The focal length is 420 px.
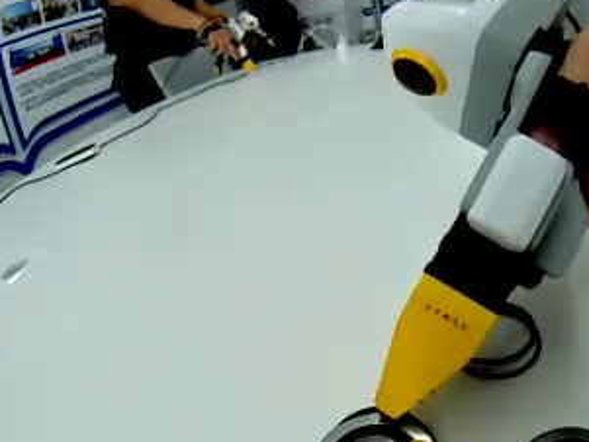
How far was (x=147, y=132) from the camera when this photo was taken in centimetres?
82.9

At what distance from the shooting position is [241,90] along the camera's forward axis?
993 millimetres

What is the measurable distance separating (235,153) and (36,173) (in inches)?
24.65

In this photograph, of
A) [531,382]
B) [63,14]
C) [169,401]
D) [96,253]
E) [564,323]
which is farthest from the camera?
[63,14]

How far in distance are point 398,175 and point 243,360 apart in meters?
0.216

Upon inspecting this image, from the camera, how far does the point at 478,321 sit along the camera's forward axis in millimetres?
120

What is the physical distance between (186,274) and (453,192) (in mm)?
202

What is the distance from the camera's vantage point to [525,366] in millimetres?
146

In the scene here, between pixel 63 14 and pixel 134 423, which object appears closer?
pixel 134 423

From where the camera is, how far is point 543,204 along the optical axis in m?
0.108

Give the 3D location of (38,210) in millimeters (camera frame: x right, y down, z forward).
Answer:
(-406, -27, 562)

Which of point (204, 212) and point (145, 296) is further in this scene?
point (204, 212)

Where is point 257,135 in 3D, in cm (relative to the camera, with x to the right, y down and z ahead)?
(-5.2, -11.5, 55.5)

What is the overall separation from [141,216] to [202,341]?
22.7cm

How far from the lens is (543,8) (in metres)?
0.121

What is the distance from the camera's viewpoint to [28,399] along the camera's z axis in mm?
201

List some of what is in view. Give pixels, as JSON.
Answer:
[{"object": "rubber ring", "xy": [347, 429]}]

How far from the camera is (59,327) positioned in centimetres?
26.1
